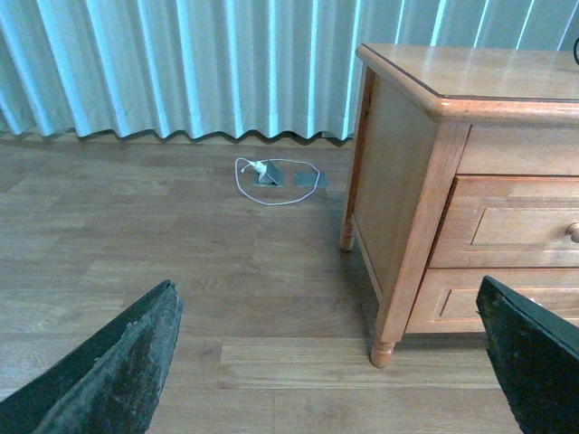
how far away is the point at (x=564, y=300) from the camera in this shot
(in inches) 22.4in, roughly.
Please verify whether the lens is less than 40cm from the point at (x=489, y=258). no
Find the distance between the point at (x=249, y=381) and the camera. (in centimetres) I'd say 65.0cm.
